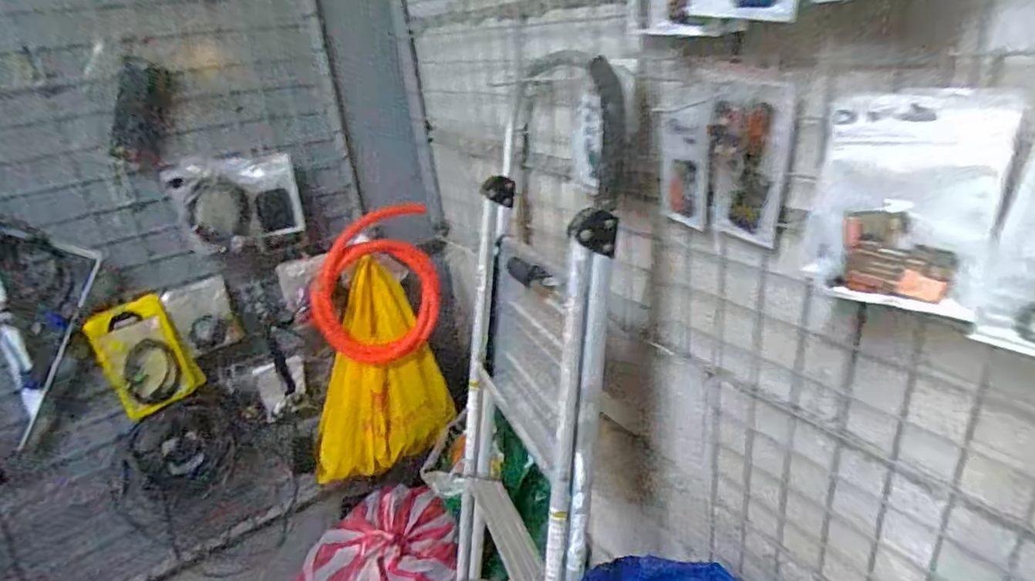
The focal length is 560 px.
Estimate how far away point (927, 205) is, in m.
0.402
